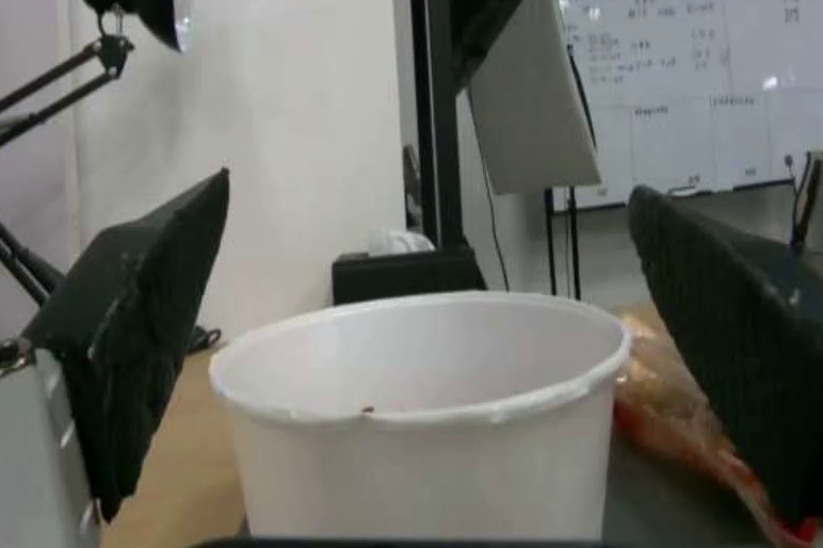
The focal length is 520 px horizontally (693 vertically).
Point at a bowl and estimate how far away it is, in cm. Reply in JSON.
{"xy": [418, 415], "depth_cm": 20.6}
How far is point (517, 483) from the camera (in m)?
0.215
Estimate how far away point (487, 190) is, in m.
2.971
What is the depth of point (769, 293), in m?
0.087
